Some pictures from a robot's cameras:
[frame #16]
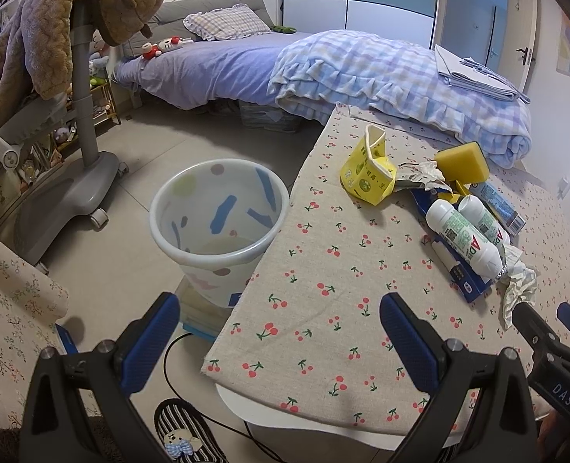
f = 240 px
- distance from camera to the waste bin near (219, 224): 45 cm.
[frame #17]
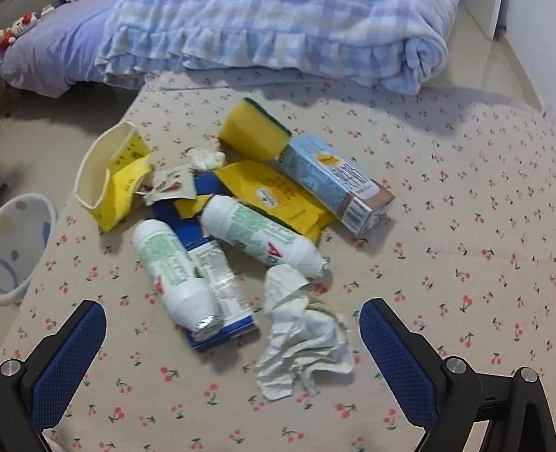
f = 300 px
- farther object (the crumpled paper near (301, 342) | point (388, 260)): Point (388, 260).
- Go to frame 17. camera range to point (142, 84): 62 cm.
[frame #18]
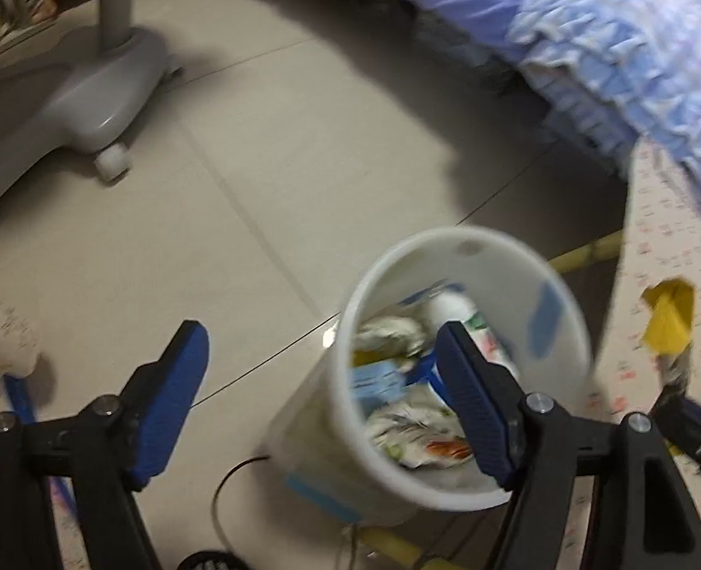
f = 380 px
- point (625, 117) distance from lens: 37 cm.
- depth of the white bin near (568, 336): 25 cm.
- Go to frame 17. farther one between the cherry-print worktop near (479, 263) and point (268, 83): Point (268, 83).
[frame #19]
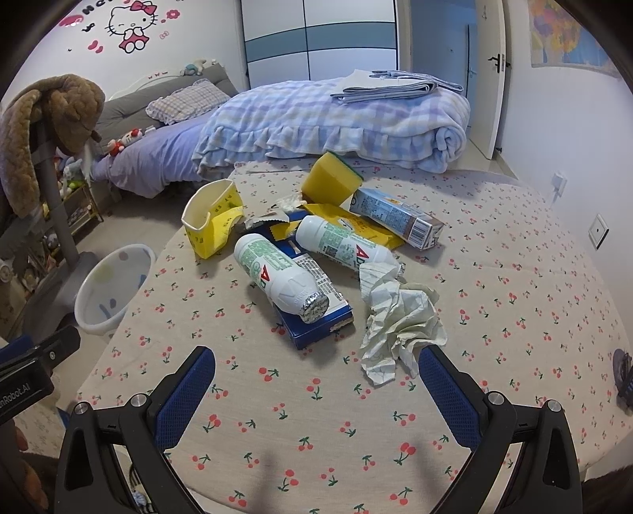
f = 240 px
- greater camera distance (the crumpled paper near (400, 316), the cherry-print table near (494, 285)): The cherry-print table.
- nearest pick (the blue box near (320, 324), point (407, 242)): The blue box near (320, 324).
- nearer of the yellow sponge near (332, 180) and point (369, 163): The yellow sponge near (332, 180).
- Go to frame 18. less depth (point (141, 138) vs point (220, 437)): Point (220, 437).
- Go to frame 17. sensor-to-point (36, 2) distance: 89 cm.
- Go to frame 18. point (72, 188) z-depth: 54 cm.
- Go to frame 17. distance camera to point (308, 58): 38 cm.
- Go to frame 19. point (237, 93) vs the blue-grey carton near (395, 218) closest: The blue-grey carton near (395, 218).
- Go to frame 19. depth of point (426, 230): 25 cm.
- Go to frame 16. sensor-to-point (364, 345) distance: 18 cm.
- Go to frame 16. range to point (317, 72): 48 cm.
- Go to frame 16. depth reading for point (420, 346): 7 cm.
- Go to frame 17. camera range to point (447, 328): 24 cm.
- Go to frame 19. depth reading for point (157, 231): 94 cm.
